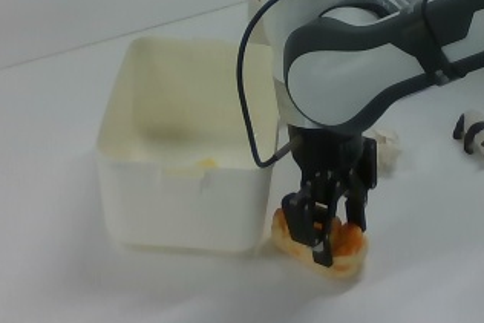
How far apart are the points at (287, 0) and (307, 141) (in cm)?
15.5
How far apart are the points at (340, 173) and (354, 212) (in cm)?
8.2
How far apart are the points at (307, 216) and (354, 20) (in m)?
0.259
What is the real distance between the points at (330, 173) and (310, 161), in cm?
3.4
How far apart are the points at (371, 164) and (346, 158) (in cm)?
9.2
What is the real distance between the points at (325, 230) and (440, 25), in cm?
35.0
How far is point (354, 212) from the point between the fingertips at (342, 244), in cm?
3.8
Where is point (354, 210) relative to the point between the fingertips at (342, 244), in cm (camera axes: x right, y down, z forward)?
1.4, -3.5, 1.1
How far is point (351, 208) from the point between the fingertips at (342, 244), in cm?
4.0
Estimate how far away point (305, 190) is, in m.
0.932
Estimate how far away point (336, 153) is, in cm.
91.3
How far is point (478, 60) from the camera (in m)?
0.680
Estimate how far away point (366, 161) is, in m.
1.008
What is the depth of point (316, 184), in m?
0.930
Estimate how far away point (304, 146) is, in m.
0.915
